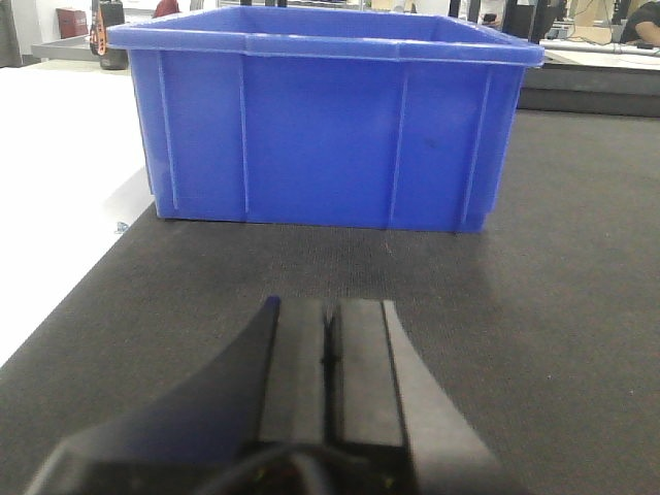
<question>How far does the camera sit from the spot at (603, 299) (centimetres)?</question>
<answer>roughly 39.3cm</answer>
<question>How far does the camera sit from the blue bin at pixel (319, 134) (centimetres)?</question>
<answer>roughly 43.9cm</answer>
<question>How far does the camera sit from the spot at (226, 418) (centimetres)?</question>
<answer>roughly 7.2cm</answer>
